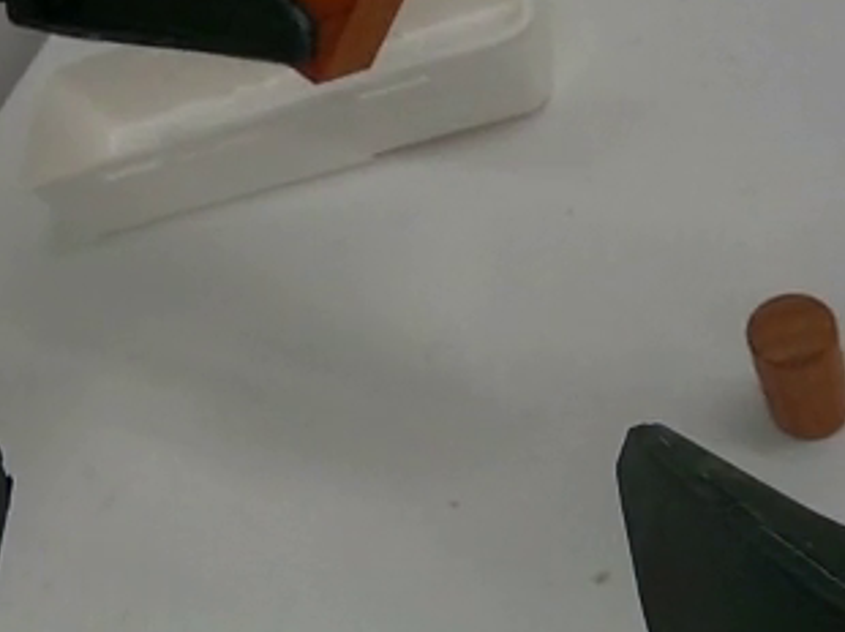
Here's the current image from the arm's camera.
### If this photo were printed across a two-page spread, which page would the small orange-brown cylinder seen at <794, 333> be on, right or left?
right

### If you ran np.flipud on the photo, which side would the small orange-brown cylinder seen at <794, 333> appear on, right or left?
right

